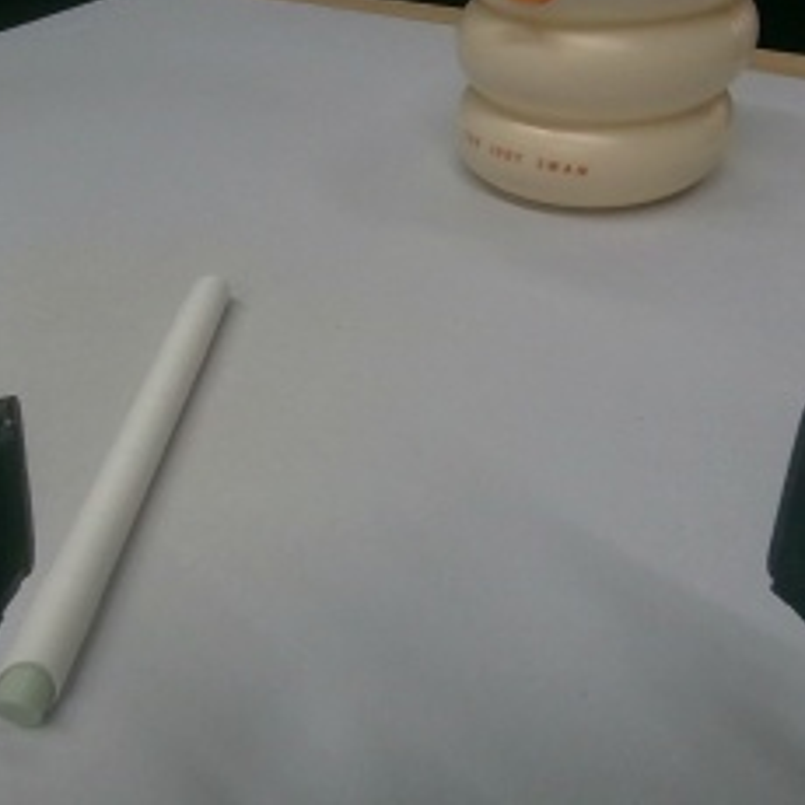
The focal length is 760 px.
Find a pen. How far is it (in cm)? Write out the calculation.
Position in the image: (120, 491)
Opposite edges: (91, 489), (142, 513)
Size in pixels = √((142 - 91)² + (513 - 489)²) = 56 px
Actual size ≈ 1.3 cm
Distance = focal length × actual size / size in pixels = 760 × 1.3 / 56 = 17.6 cm
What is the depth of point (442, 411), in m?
0.207
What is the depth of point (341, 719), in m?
0.145
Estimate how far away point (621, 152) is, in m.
0.260
